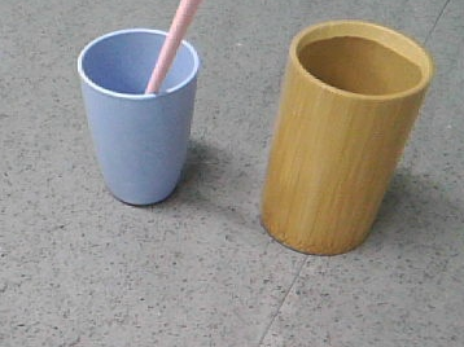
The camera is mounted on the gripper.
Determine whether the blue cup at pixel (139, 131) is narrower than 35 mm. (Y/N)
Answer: N
